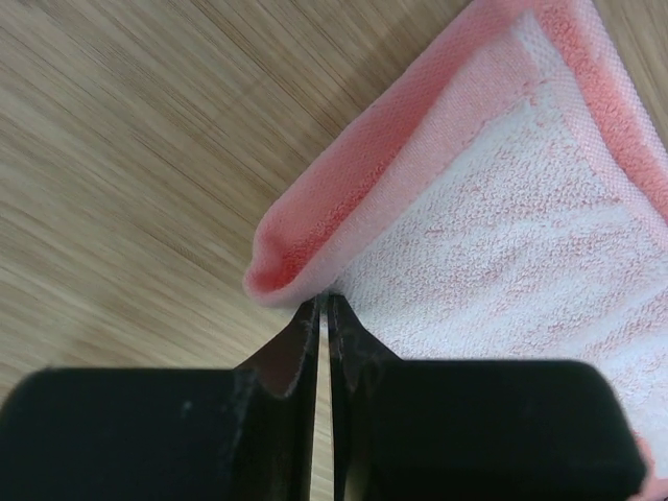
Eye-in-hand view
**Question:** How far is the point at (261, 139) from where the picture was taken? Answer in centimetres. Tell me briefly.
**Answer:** Roughly 12.1 cm from the viewpoint.

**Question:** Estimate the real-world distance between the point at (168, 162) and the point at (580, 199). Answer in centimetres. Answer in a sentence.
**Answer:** I'd say 13.8 cm.

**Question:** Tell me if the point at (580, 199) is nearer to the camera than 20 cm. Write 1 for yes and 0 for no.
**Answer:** 1

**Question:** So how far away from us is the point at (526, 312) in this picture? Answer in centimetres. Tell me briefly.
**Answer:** Roughly 16.9 cm.

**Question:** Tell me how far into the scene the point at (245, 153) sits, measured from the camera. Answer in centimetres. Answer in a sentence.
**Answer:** It's 12.3 cm away.

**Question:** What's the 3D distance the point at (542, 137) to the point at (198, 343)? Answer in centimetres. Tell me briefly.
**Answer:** Looks like 14.1 cm.

